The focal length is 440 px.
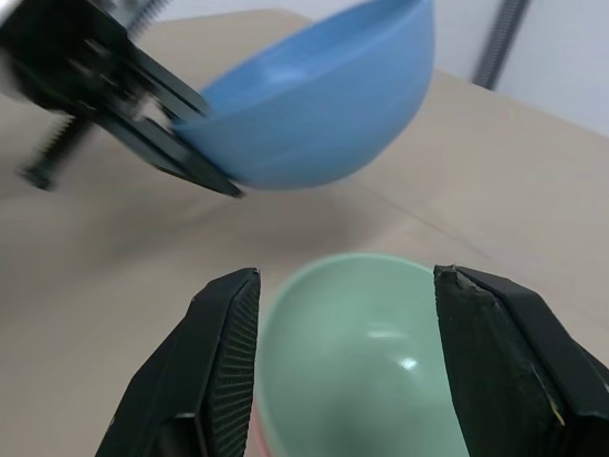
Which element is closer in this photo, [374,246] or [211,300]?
[211,300]

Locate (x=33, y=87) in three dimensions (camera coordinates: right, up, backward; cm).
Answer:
(-12.1, 6.3, -19.4)

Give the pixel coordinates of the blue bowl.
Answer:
(313, 100)

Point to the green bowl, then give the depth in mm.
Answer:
[369,388], 219 mm

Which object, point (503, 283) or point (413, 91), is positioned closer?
point (503, 283)

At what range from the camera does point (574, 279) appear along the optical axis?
0.346 m

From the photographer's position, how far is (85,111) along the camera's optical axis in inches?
8.13

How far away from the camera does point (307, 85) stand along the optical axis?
0.176m

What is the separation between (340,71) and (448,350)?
12.5 cm

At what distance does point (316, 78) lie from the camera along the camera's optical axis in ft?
0.576

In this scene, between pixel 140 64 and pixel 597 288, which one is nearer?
pixel 140 64

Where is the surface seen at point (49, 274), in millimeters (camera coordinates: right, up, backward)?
(-162, -30, -275)

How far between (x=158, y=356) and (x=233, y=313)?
1.4 cm

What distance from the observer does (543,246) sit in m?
0.374

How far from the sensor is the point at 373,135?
0.683 feet

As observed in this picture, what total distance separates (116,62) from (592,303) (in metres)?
0.357

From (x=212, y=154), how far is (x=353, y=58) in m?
0.080

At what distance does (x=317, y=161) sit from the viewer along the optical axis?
0.206 metres

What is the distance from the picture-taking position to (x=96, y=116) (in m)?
0.209
